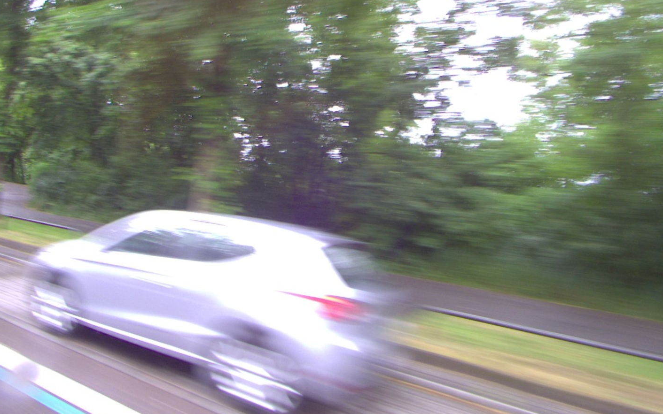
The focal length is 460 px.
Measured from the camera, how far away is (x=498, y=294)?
10191mm

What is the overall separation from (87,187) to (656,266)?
19.2 m

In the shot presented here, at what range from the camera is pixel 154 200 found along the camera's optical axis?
59.4 ft

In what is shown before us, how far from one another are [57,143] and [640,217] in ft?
72.5

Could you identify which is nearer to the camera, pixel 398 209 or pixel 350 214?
pixel 398 209

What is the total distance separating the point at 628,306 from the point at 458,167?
473cm

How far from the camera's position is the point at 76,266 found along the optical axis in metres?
4.47

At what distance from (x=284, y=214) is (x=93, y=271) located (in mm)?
13888

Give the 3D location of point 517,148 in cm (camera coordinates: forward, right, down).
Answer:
(1388, 533, -161)

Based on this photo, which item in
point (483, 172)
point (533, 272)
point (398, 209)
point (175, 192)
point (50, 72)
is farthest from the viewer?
point (50, 72)

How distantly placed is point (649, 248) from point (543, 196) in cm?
325

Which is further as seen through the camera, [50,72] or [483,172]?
[50,72]

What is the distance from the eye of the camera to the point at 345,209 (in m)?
15.4

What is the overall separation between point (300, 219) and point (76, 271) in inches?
528

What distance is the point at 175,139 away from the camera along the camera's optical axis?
21202 millimetres

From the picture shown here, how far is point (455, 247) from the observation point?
1236 cm

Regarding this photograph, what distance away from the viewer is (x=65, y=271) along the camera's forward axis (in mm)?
4484

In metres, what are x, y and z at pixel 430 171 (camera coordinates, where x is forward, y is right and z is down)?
(13.00, 2.69, -0.95)

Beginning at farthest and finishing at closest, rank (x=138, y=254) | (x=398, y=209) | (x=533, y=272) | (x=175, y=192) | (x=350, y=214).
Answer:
(x=175, y=192)
(x=350, y=214)
(x=398, y=209)
(x=533, y=272)
(x=138, y=254)

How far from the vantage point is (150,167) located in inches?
788

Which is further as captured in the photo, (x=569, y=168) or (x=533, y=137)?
(x=533, y=137)

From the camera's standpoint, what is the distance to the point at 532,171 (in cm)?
1392

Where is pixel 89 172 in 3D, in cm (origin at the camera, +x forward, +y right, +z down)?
(1896, -1027, -140)
